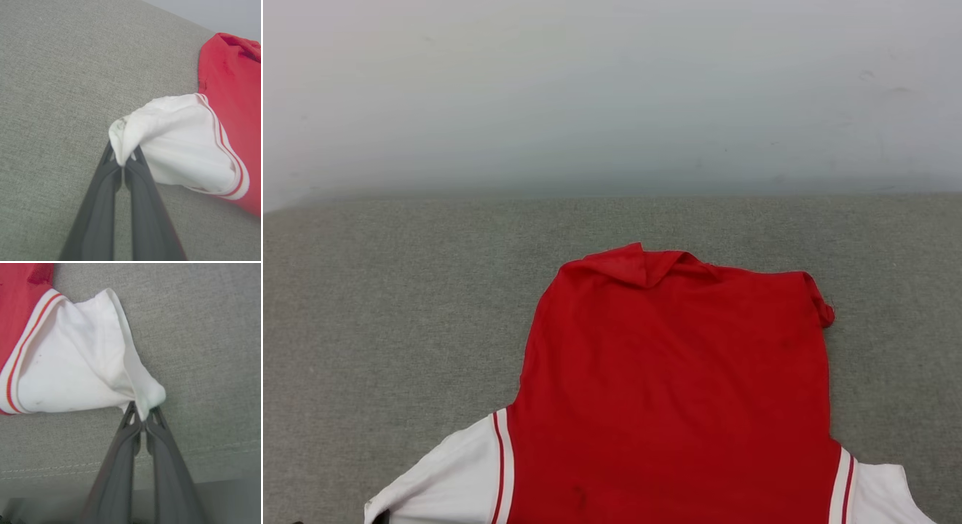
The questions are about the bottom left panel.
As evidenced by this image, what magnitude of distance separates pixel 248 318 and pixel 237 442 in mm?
95

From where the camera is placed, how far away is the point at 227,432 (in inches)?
5.19

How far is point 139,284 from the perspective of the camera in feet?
0.484

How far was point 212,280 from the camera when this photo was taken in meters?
0.136

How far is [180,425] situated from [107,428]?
61 mm

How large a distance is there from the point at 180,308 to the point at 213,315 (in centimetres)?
2.7

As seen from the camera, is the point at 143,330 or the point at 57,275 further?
the point at 57,275

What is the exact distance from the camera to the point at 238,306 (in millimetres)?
129

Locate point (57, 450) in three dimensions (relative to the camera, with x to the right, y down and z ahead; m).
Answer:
(-0.066, 0.052, 0.165)

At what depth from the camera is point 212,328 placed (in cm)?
13.1

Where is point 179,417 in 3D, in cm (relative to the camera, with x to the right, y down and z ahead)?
(3.8, 1.9, 13.7)

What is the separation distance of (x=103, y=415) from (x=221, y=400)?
96 millimetres

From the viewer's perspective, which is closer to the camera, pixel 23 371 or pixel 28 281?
pixel 23 371

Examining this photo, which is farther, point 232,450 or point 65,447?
point 65,447

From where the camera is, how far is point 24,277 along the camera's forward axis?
0.165 metres

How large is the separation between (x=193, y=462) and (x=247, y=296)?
13.7 centimetres

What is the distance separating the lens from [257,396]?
125 mm

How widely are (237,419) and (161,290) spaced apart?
4.72 inches

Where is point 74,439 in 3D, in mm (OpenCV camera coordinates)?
(-50, 41, 161)

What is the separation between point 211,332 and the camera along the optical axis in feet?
0.431

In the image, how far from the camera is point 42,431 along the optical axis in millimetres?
167
